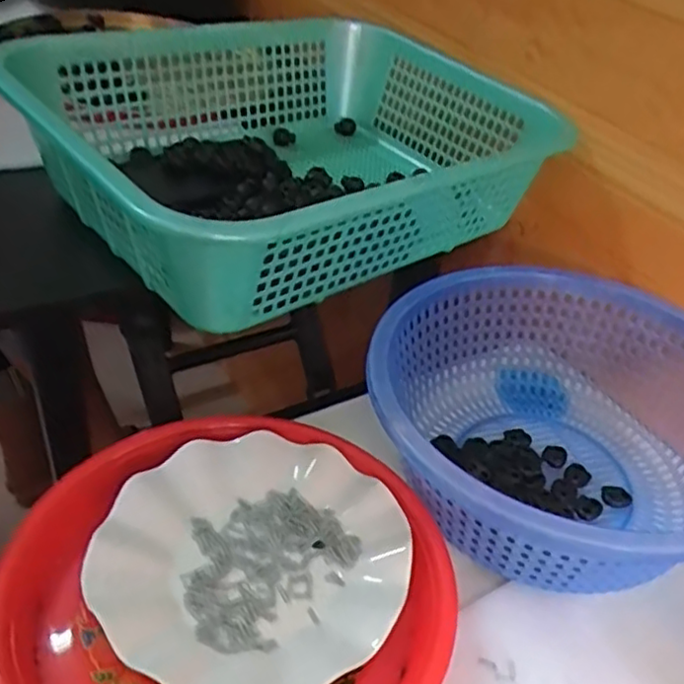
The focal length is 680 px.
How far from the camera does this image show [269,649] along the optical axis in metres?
0.37

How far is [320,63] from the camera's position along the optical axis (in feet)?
2.22

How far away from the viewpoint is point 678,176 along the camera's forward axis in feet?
1.70

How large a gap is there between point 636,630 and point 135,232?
401 mm

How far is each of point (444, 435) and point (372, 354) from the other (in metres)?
0.12

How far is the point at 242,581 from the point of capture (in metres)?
0.41

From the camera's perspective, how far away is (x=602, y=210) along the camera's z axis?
0.59 meters

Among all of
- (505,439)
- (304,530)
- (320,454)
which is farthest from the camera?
(505,439)

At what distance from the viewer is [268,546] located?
43.0cm

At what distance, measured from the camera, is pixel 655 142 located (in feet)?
1.73

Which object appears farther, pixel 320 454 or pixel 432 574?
pixel 320 454

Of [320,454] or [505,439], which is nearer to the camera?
[320,454]

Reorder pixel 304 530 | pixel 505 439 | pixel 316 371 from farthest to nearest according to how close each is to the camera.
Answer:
pixel 316 371, pixel 505 439, pixel 304 530

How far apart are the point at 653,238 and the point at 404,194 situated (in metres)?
0.24

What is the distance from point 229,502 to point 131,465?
0.07 meters

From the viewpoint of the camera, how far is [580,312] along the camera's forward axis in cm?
56.0

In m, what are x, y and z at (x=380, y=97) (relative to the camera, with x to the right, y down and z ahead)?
(0.039, -0.245, 0.691)

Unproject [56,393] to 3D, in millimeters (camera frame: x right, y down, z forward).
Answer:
(-449, 82, 1079)

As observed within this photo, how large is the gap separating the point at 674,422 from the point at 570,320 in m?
0.12

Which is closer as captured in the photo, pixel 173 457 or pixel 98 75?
pixel 173 457

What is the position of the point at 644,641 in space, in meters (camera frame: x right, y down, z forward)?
(0.190, 0.188, 0.408)

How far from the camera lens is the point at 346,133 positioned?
69.9 centimetres
